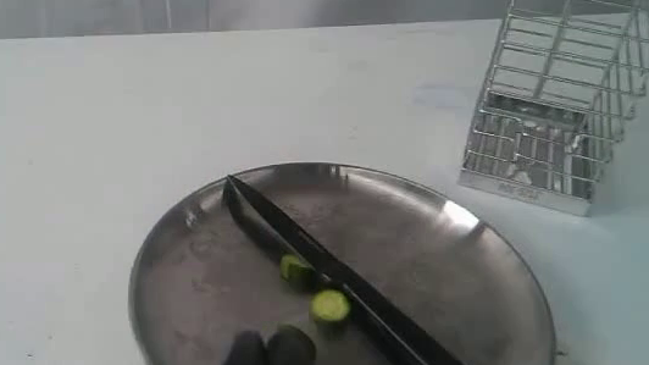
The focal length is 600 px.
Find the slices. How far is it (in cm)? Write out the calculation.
Position in the image: (331, 308)
Endpoints: (310, 307), (350, 307)
Apparent size = 350 - 310 = 40 px
Physical size ≈ 2.5 cm
Depth = focal length · physical size / apparent size = 600 · 2.5 / 40 = 37.5 cm
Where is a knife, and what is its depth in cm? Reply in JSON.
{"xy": [358, 298], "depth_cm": 36.8}
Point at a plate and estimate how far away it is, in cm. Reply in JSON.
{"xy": [419, 243], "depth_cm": 42.9}
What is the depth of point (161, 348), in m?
0.342
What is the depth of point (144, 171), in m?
0.483
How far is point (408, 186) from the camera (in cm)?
46.3
